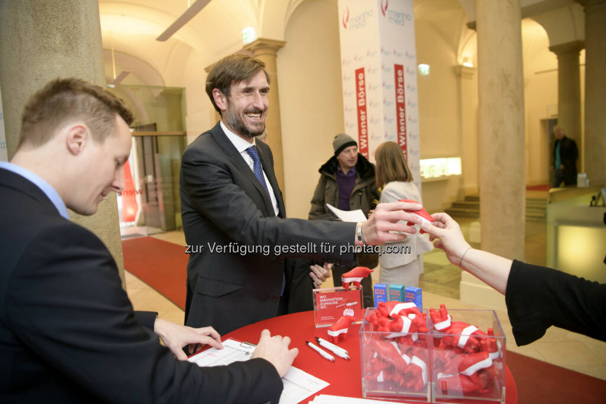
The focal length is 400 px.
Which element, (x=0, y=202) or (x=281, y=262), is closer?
(x=0, y=202)

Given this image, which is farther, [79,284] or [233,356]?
[233,356]

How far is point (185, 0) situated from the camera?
8.95 m

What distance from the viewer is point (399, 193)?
11.3 ft

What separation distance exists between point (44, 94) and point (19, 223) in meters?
0.33

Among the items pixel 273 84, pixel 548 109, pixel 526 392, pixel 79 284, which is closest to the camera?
pixel 79 284

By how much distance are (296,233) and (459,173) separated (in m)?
11.5

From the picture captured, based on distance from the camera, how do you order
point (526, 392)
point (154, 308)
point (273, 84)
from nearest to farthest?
point (526, 392) < point (154, 308) < point (273, 84)

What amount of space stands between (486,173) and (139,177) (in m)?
9.47

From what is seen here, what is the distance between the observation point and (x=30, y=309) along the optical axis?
2.29 feet

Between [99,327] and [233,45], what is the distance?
914 cm

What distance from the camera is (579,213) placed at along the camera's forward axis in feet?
14.6

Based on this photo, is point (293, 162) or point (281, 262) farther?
point (293, 162)

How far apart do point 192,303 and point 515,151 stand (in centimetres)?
375

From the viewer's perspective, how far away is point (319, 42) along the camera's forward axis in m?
8.83

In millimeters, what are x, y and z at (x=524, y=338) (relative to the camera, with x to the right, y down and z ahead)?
(680, 419, 1217)

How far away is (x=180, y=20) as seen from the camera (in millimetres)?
6875

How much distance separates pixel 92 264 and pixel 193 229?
1045mm

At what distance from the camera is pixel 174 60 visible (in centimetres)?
1178

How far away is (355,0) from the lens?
5.22 meters

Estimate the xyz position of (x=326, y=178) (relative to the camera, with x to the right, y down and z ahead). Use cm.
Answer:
(27, -26, 439)

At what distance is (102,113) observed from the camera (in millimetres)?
919

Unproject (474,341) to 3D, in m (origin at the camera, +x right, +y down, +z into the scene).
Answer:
(0.46, 0.37, 1.06)
